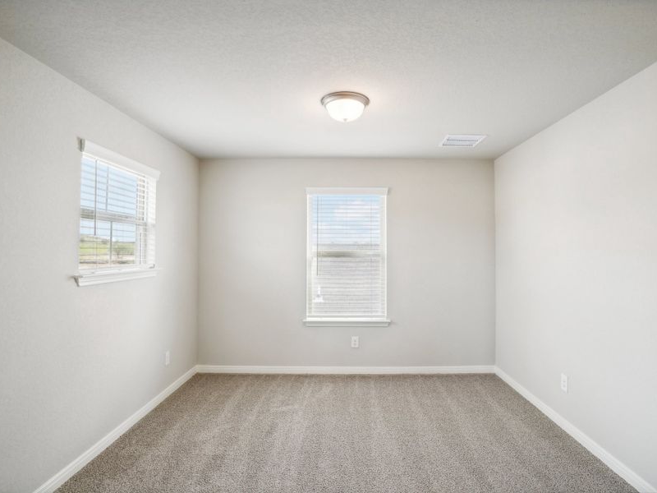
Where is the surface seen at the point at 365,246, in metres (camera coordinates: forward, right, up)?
(4.09, 0.45, 0.00)

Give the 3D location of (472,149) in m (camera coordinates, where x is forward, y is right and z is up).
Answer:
(3.59, 1.52, 1.03)

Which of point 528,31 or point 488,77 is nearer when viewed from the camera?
point 528,31

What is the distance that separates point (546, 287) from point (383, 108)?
6.86ft

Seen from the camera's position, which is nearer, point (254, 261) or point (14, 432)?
point (14, 432)

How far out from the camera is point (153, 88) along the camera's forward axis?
2.35 meters

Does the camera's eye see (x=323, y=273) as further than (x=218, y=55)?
Yes

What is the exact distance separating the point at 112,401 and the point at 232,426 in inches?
35.7

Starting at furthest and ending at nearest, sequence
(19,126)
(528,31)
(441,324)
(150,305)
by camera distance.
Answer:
(441,324) → (150,305) → (19,126) → (528,31)

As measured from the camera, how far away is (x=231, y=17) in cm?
163

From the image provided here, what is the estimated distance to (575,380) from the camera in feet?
8.45

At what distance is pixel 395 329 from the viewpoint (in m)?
4.03

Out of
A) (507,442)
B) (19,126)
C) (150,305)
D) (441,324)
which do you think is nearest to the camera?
(19,126)

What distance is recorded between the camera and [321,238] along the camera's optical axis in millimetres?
4106

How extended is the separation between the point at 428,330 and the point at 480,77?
110 inches

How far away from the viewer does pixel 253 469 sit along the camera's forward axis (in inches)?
90.0

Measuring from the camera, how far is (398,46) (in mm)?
1803

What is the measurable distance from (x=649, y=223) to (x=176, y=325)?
3972 mm

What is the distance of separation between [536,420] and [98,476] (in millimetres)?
3251

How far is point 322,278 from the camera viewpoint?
4.10 m

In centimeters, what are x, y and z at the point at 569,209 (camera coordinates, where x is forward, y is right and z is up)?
(267, 192, 30)

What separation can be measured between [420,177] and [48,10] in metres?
3.38

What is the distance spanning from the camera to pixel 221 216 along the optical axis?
4.14 meters
